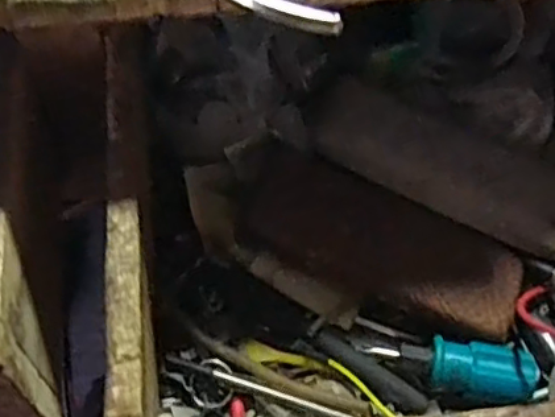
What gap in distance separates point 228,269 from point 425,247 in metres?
0.104

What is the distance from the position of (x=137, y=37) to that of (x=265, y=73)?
75mm

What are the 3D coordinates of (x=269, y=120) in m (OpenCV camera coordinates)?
(-0.005, -0.049, 0.408)

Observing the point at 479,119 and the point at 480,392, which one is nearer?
the point at 480,392

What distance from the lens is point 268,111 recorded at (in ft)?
1.340

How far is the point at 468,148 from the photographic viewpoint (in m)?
0.409

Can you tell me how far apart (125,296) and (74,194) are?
10.1 cm

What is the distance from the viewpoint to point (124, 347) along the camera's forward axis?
0.292 metres

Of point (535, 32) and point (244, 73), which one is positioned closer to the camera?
point (244, 73)

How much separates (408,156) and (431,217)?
3.6 cm

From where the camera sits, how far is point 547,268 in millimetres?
400

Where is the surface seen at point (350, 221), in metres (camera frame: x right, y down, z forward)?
(0.038, 0.006, 0.395)

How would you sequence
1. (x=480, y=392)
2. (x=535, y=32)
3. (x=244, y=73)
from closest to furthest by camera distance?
(x=480, y=392), (x=244, y=73), (x=535, y=32)

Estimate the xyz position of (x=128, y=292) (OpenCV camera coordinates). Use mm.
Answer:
(-61, 34, 302)

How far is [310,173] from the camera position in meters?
0.403

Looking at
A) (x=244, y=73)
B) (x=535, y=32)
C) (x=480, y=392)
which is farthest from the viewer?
(x=535, y=32)

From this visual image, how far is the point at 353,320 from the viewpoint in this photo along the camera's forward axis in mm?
396

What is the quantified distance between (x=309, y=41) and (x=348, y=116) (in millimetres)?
53

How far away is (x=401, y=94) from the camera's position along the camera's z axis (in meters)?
0.423

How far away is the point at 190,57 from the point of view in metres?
0.408

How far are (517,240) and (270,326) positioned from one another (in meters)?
0.137

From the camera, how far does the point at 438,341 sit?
37.9 cm
